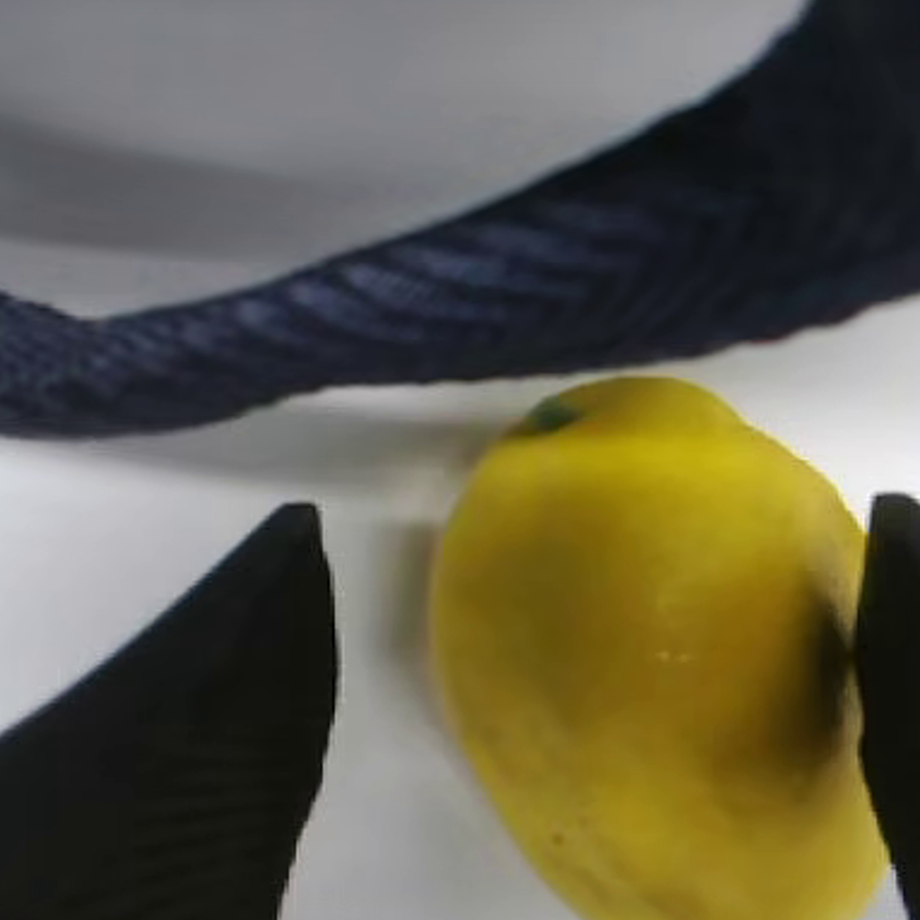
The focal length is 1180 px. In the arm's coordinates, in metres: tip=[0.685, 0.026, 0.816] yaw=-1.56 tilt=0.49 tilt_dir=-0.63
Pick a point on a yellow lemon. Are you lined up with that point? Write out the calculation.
Yellow lemon: pixel (646, 646)
Going straight down, the gripper lands at: (591, 583)
Offset right in the picture ~ 0.002 m
Offset up in the picture ~ -0.004 m
Picture right, in the arm's axes = (cos(yaw), sin(yaw)) = (cos(-1.56), sin(-1.56)) = (0.011, -1.000)
Picture up, in the arm's axes = (-sin(yaw), cos(yaw)) = (1.000, 0.011)
Move = offset right * picture right + offset up * picture up = 0.002 * (0.011, -1.000) + (-0.004) * (1.000, 0.011) = (-0.004, -0.002) m
Target = tip + move = (0.685, 0.026) + (-0.004, -0.002) = (0.681, 0.024) m
Distance to move = sqrt((-0.004)**2 + (-0.002)**2) = 0.004 m
Lined up (within 0.02 m)? 0.004 < 0.02, so yes
